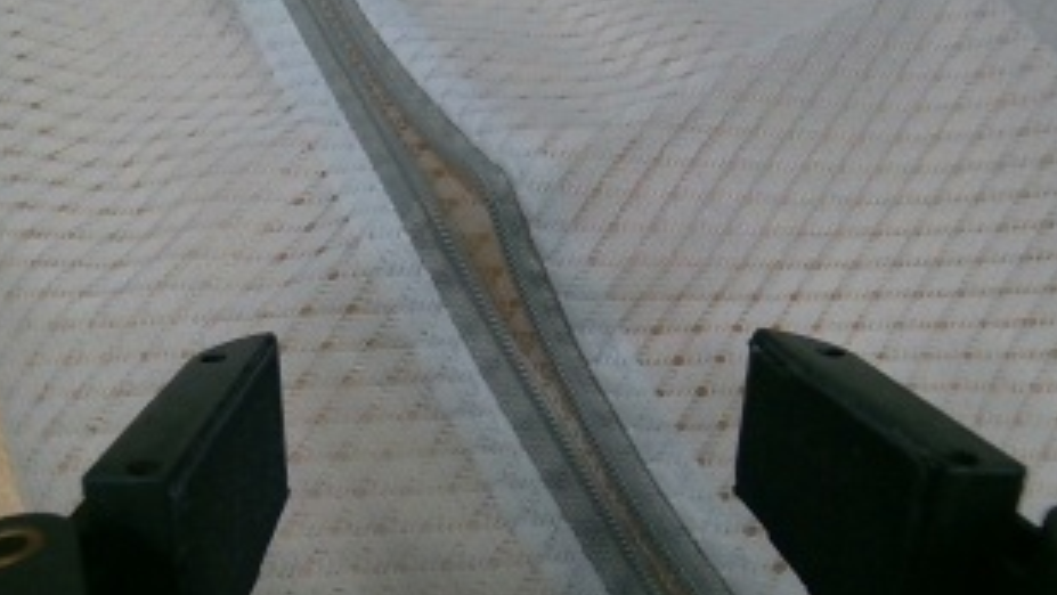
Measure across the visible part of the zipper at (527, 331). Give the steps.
Physical span ≈ 1.9 cm
Endpoints: (476, 362), (562, 312)
Apparent span = √((562 − 476)² + (362 − 312)²) = 99 px
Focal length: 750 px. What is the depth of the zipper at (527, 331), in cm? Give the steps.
Distance from the camera = focal length × physical span / apparent span = 750 × 1.9 / 99 = 14.4 cm
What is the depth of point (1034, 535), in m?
0.07
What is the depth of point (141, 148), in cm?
15.2
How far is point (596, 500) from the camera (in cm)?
12.8
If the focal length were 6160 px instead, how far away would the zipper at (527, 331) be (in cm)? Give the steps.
Distance from the camera = focal length × physical span / apparent span = 6160 × 1.9 / 99 = 118.2 cm
